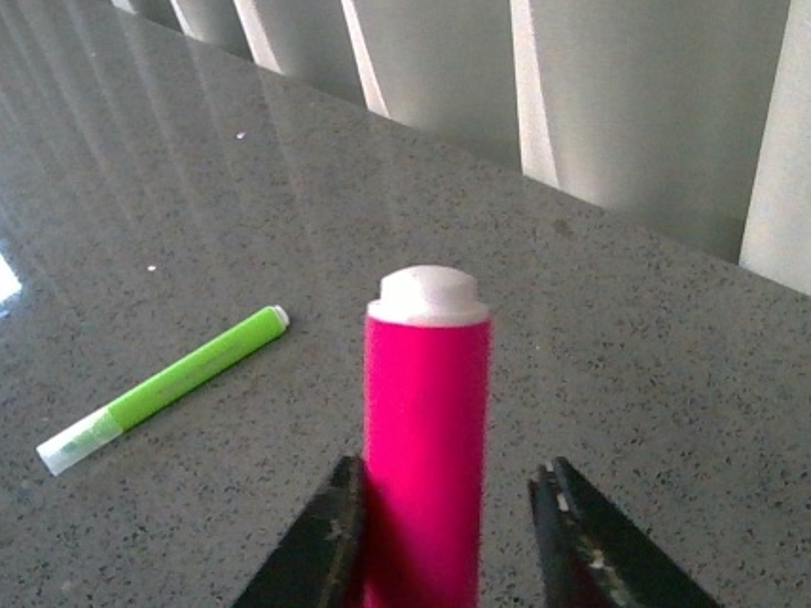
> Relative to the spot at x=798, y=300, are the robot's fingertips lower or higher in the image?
lower
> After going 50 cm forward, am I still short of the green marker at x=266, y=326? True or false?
false
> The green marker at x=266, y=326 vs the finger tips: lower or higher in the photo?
higher
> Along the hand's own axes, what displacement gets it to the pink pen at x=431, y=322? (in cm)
0 cm to the left, 3 cm up, 0 cm back
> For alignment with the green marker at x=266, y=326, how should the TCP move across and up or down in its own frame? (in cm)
6 cm to the left, 13 cm down
